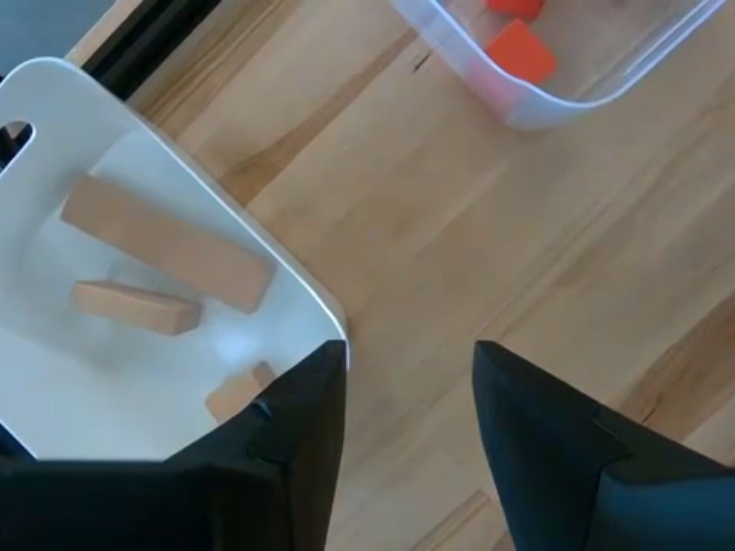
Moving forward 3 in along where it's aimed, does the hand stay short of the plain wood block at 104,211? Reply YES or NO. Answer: YES
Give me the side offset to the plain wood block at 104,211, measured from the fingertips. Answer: Left 6.5 in
